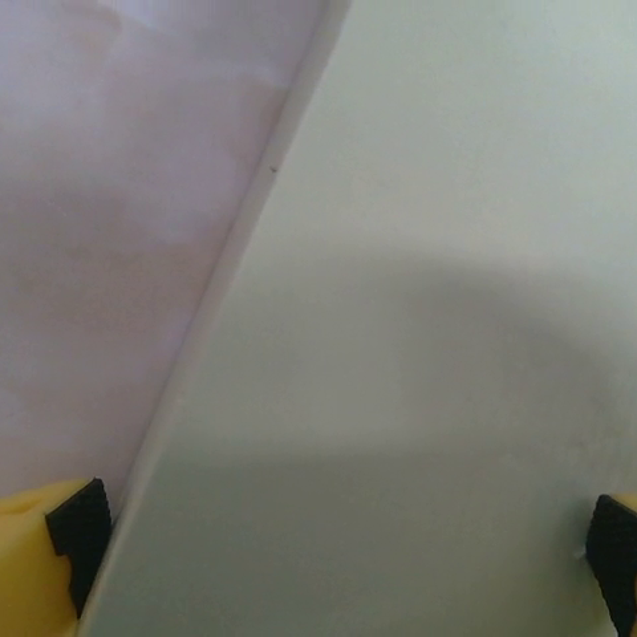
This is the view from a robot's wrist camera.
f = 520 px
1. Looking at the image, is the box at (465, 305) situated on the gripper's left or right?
Right, I think.
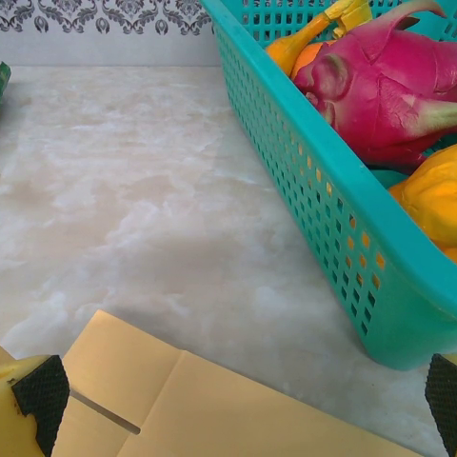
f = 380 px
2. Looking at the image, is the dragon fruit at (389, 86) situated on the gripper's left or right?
Right, I think.
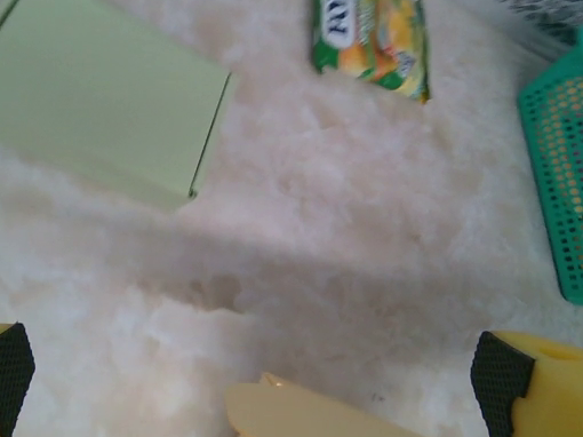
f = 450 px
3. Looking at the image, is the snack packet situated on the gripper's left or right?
Right, I think.
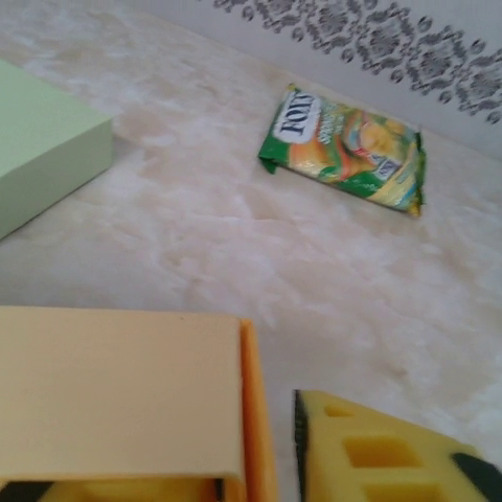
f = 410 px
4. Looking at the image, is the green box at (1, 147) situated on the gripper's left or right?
Left, I think.
